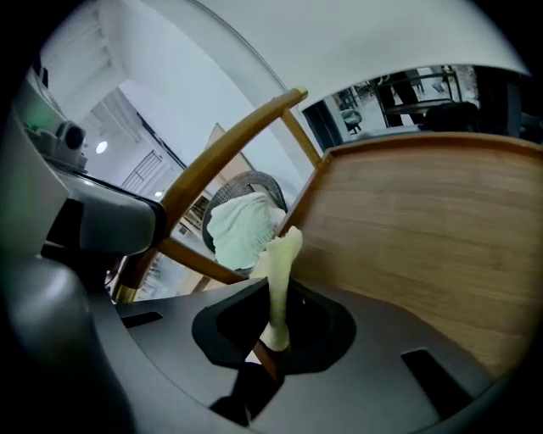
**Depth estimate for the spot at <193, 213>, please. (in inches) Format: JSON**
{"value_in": 80.1}

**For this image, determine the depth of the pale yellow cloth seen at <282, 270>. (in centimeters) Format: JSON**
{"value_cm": 9.4}

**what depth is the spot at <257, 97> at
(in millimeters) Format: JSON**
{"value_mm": 398}

